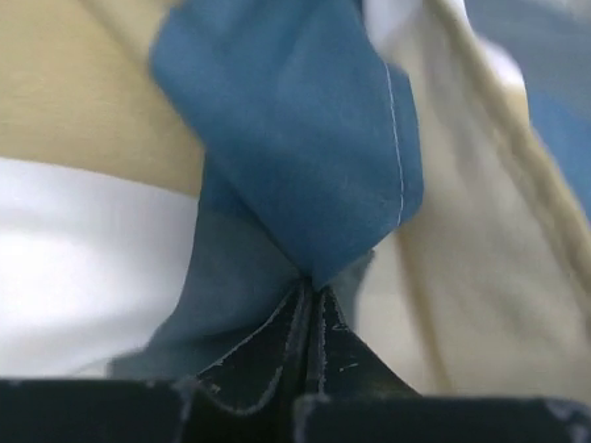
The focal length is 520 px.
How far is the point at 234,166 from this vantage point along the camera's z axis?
16.0cm

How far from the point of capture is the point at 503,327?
0.524 feet

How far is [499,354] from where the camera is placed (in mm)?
160

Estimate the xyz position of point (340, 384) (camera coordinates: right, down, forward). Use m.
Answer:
(0.007, 0.025, 0.078)

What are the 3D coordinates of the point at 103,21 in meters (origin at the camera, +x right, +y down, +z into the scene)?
(-0.062, -0.065, 0.172)

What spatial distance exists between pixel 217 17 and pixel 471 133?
8.9cm

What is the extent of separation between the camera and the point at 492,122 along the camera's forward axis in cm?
15.9

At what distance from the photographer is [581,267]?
0.15 meters

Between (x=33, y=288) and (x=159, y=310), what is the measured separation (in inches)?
1.47

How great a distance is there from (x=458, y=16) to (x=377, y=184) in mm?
65

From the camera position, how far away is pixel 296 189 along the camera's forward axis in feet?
0.50

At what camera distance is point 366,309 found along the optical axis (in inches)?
6.56

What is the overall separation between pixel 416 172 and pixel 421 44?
0.148ft

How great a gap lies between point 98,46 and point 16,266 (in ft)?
0.24

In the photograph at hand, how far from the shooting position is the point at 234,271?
0.17m

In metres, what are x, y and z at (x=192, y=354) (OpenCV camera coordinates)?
(-0.031, 0.041, 0.161)

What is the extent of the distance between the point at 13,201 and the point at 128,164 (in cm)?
3.5

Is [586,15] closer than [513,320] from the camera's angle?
No

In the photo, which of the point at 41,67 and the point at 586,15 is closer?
the point at 41,67

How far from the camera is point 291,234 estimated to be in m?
0.16

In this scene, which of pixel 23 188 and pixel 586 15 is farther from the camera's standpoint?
pixel 586 15
